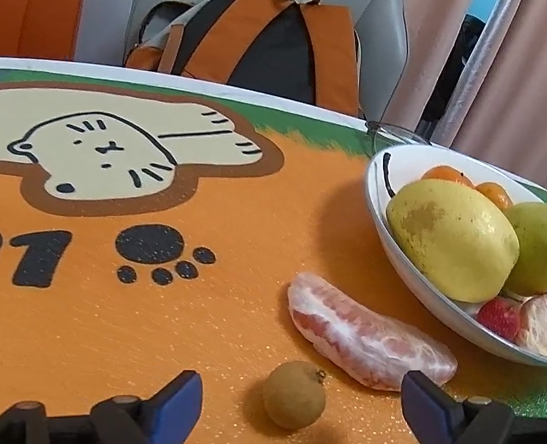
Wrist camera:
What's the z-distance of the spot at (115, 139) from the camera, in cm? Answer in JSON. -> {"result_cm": 30.4}
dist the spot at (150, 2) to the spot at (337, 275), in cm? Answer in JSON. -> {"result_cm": 63.1}
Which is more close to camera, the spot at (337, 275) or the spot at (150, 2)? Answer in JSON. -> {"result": "spot at (337, 275)"}
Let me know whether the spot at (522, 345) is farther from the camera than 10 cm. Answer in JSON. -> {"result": true}
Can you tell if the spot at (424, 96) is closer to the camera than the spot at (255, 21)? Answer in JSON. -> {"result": false}
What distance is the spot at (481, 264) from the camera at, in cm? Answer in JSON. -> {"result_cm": 21.4}
